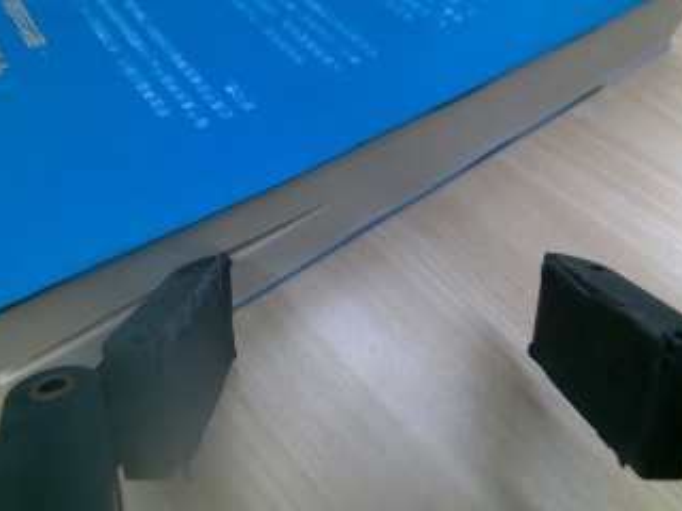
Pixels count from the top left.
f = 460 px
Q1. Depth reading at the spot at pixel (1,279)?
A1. 7.0 cm.

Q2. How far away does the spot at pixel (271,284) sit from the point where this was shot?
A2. 12.1 cm.

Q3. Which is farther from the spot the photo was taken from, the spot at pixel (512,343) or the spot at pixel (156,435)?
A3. The spot at pixel (512,343).

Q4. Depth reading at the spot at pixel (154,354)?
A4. 6.2 cm.

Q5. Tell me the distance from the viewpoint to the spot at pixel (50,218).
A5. 7.6 cm.

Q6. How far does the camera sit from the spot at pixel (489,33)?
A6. 12.6 cm.

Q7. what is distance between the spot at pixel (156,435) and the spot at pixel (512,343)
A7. 8.7 cm.

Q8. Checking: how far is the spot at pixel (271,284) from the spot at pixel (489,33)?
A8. 9.0 cm.

